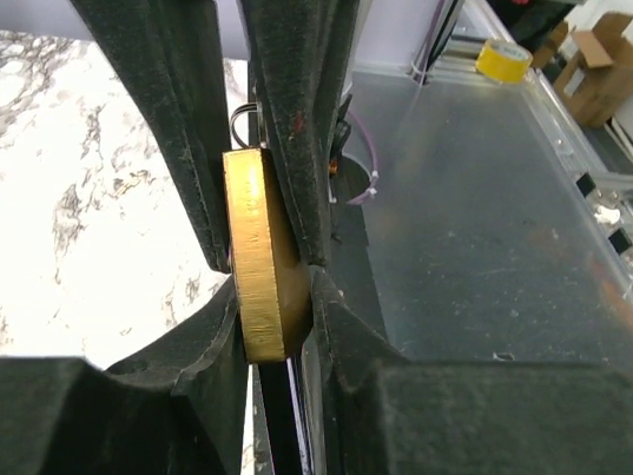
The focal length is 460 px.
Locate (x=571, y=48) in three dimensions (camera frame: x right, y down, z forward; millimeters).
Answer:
(1441, -1068, 2604)

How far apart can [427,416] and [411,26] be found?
0.849 meters

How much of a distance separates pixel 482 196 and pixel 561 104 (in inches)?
14.82

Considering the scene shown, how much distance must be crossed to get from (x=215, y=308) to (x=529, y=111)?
2.946ft

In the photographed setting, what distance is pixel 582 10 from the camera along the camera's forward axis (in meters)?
2.622

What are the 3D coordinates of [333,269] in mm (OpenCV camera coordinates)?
(19, 37, 545)

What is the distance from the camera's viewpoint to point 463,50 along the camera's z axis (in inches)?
37.26

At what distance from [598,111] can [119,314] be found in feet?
8.803

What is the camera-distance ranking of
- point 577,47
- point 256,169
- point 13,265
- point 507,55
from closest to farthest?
point 256,169 → point 13,265 → point 507,55 → point 577,47

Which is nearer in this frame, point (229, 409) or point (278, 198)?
point (229, 409)

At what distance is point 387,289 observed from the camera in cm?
54.7

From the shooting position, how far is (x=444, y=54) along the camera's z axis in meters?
0.915

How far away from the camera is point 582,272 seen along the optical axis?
0.639 m

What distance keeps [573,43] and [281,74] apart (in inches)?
118.43

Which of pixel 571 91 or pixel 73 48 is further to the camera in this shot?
pixel 571 91

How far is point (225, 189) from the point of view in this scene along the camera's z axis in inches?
3.87

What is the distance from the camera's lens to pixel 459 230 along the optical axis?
0.632 m

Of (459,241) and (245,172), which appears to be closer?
(245,172)

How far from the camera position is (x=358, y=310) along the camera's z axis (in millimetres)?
520

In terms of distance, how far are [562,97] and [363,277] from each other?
2487mm

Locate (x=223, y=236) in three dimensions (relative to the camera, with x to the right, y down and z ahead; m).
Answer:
(-0.022, 0.000, 0.106)

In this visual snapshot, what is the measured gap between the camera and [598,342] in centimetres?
57.3

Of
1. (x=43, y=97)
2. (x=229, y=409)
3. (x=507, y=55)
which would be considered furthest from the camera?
(x=507, y=55)
